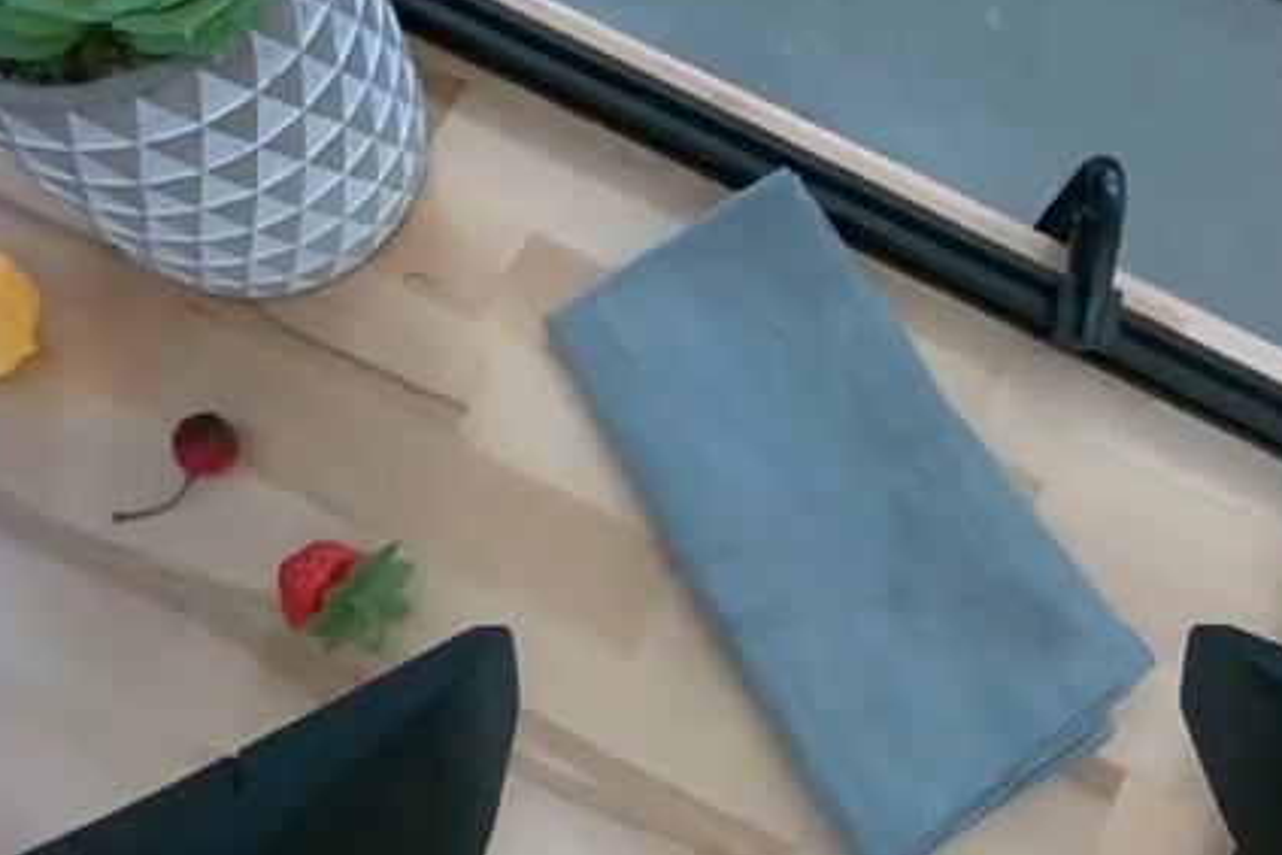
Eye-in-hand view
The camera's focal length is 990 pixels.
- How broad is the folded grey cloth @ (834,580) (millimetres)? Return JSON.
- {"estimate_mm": 121}
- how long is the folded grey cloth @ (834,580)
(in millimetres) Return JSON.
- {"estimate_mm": 236}
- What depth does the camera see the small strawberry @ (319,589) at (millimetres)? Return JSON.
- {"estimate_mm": 326}
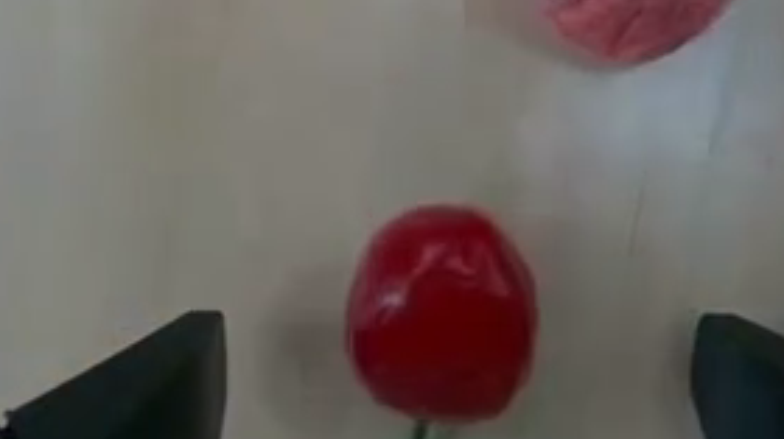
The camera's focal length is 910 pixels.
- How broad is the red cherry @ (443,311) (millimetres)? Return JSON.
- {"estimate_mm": 21}
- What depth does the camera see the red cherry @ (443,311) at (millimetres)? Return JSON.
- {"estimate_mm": 97}
